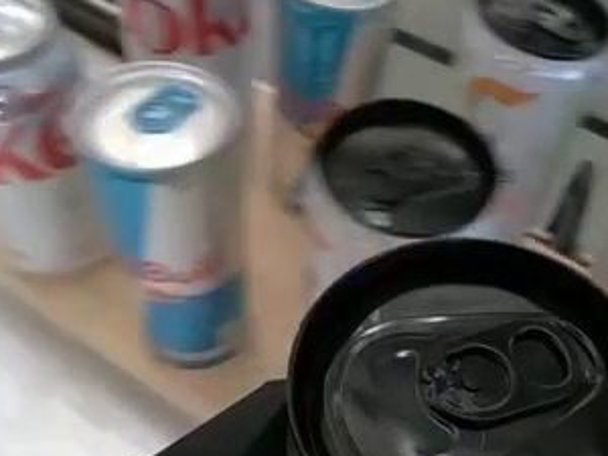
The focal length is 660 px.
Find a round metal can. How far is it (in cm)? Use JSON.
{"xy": [540, 25], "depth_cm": 24.4}
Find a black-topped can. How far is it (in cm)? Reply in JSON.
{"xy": [475, 400], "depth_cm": 9.5}
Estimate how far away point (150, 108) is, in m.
0.221
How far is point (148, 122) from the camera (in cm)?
21.7
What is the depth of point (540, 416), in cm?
9.6
